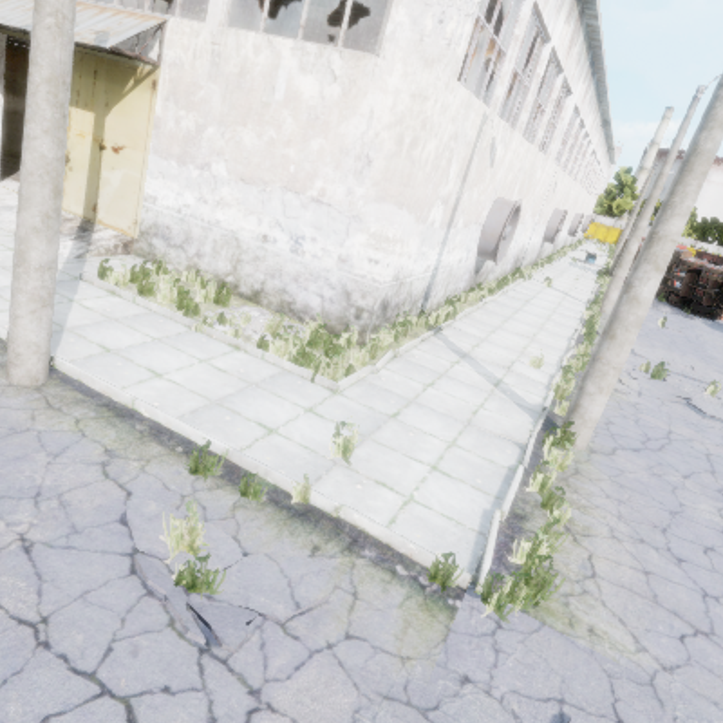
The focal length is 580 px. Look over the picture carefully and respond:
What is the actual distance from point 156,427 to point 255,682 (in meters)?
3.64

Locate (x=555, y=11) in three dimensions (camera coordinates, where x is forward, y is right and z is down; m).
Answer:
(16.50, 5.34, -9.73)

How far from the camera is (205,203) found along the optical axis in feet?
42.4

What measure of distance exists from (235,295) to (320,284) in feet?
7.28

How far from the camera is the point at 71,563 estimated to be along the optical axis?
4.65 meters

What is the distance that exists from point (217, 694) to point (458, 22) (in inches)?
419

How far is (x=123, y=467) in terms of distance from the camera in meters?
6.05

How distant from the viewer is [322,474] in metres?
7.07

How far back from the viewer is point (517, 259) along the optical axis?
28.9 metres

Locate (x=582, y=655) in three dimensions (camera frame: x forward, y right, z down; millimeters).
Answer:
(5479, 1998, 2680)

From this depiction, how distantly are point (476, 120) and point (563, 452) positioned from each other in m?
8.19

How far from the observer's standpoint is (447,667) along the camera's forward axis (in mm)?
4854

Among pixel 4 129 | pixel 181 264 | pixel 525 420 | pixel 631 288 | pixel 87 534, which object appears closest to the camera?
pixel 87 534

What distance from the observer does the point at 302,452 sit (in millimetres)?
7415

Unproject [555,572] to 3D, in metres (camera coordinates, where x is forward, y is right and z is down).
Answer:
(6.58, 2.11, 2.32)

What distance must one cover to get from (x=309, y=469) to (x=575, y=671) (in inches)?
134

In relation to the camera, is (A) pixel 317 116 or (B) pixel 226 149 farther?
(B) pixel 226 149

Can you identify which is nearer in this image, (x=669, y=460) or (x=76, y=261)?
(x=669, y=460)

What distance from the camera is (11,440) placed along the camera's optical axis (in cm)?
591

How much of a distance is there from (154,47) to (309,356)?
8264mm

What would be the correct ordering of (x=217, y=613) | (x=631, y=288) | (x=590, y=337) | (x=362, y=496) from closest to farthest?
(x=217, y=613)
(x=362, y=496)
(x=631, y=288)
(x=590, y=337)

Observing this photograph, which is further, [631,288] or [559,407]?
[559,407]

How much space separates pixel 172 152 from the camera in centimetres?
1297
